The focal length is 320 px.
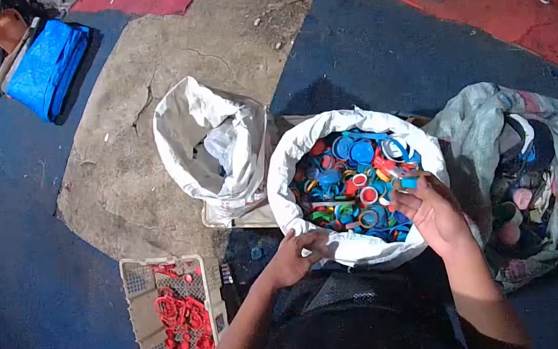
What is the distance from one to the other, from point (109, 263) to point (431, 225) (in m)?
1.857

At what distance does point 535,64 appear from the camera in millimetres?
1248

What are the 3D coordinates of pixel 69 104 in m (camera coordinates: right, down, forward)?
(-1.426, -0.466, 1.749)

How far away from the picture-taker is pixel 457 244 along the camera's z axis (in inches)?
15.88

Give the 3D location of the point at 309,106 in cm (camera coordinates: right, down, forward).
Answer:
(13.8, -31.8, 146.8)

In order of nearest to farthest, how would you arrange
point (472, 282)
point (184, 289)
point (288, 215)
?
1. point (472, 282)
2. point (288, 215)
3. point (184, 289)

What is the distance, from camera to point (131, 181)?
165.0 centimetres

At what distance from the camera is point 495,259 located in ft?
2.019

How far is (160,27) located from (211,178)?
1.366m

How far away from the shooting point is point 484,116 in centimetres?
63.5

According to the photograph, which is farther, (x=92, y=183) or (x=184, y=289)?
(x=92, y=183)

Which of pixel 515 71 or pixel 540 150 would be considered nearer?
pixel 540 150

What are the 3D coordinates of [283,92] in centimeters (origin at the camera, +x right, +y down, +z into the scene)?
(1.5, -39.1, 150.0)

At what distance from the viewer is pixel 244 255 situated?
1.506 meters

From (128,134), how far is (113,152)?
150mm

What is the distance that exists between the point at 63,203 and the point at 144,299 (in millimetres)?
1251

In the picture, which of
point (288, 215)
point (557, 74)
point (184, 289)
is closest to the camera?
point (288, 215)

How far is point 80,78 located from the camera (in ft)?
5.673

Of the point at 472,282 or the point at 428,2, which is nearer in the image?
the point at 472,282

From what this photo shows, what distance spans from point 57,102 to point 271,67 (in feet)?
4.833

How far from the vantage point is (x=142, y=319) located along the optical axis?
998mm

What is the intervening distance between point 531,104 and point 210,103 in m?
0.838

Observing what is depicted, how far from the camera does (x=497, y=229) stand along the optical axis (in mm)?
649
